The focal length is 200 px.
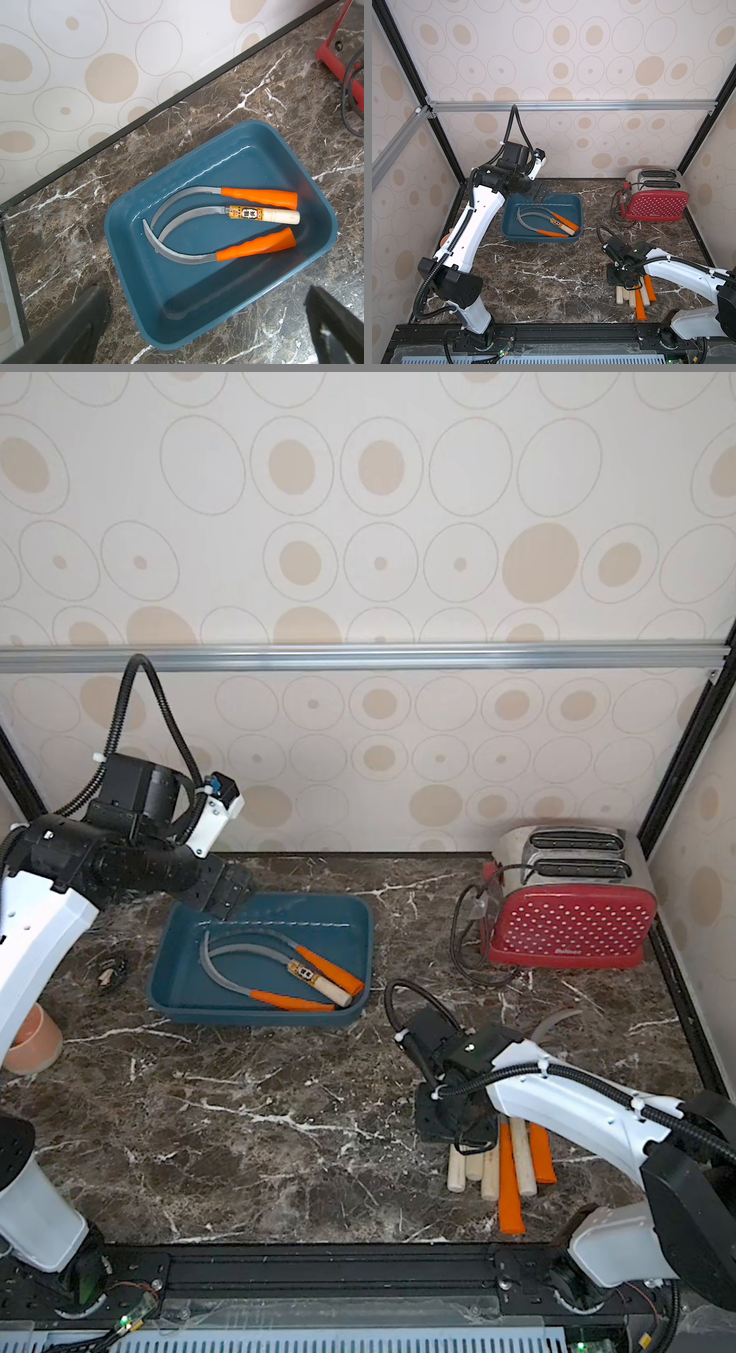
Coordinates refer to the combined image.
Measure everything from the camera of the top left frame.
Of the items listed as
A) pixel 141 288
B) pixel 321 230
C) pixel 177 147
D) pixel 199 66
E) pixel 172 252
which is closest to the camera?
pixel 321 230

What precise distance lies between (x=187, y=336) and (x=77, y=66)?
17.94 inches

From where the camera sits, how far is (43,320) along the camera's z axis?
44.0 cm

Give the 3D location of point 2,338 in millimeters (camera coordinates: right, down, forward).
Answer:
(-366, 302, 469)

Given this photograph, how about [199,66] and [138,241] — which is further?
[199,66]

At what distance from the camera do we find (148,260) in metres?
0.414

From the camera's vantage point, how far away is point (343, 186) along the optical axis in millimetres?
361

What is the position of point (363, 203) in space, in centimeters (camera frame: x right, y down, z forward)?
(34.2, 3.9, 34.6)

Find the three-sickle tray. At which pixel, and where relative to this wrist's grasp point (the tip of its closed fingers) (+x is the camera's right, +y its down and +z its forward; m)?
(232, 151), offset (0.096, -0.110, 0.322)

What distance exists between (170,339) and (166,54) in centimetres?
49.6

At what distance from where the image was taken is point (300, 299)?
0.336 metres

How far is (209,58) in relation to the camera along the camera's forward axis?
49.4cm

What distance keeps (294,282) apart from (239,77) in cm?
43.0

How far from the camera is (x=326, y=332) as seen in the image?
0.249ft

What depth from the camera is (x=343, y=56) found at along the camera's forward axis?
374 millimetres

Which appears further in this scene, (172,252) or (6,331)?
(6,331)

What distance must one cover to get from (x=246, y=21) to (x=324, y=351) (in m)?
0.571

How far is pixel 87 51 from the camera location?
37.3 cm
